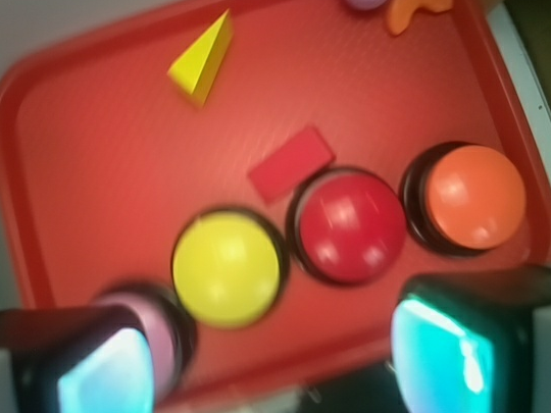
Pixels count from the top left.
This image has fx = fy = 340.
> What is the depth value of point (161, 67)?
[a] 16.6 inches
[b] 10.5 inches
[b] 10.5 inches
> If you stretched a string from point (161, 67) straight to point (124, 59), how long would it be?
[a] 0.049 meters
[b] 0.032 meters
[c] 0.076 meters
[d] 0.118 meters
[b] 0.032 meters
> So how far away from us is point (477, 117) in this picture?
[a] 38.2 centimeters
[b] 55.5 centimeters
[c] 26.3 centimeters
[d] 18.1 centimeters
[c] 26.3 centimeters
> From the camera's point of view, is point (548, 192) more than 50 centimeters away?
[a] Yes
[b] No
[b] No
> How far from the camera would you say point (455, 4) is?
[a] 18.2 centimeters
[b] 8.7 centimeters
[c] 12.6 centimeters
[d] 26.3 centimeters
[d] 26.3 centimeters
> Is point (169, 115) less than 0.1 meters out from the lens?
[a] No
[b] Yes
[a] No
